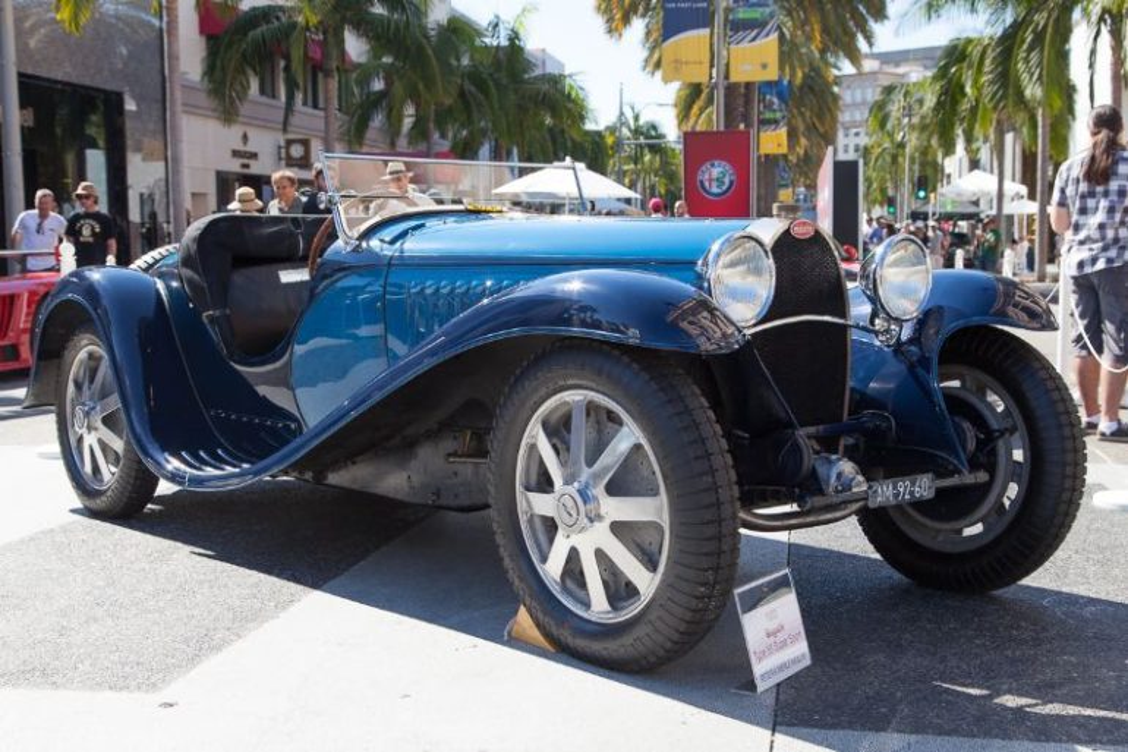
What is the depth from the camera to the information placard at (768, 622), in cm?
329.7
